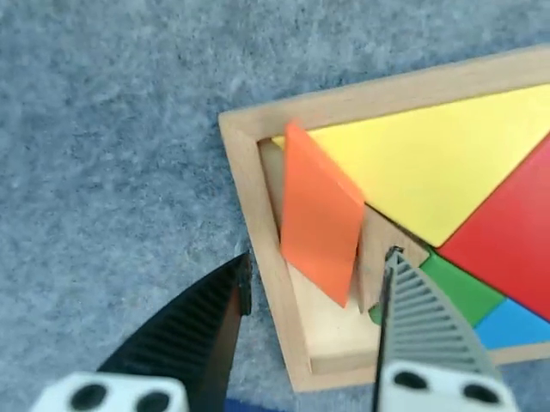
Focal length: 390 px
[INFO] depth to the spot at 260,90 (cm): 12
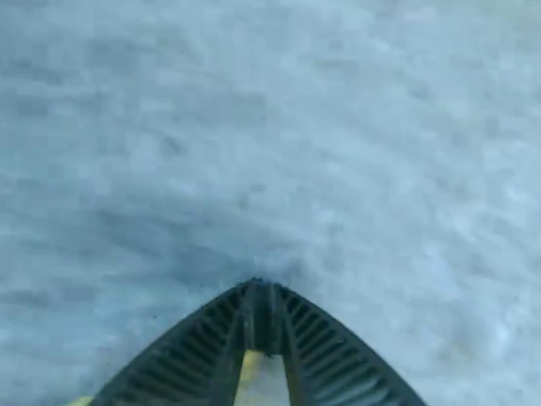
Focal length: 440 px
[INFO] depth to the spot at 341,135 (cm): 12
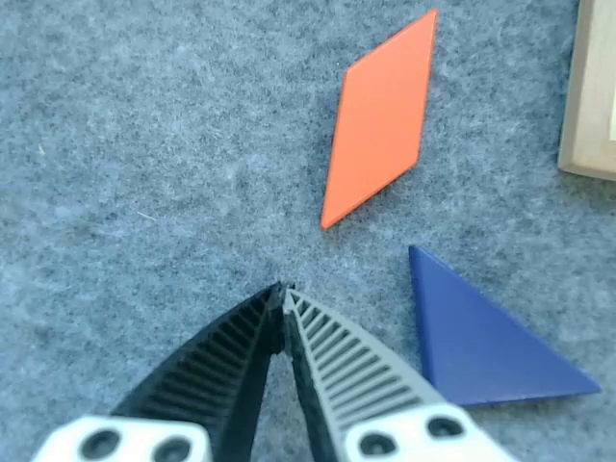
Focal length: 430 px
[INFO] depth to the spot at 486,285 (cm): 13
